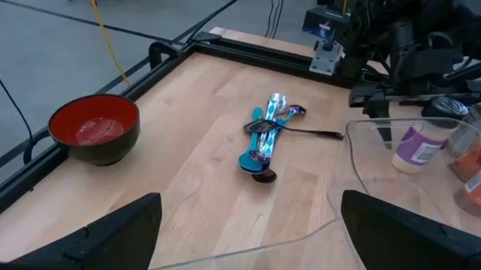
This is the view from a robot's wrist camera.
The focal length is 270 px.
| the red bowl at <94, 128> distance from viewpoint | 386 millimeters |
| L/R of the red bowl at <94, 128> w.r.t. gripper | left |
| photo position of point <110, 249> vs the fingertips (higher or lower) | lower |
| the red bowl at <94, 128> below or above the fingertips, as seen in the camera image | above |
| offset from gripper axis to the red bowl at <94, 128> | left 198 millimeters, down 44 millimeters |
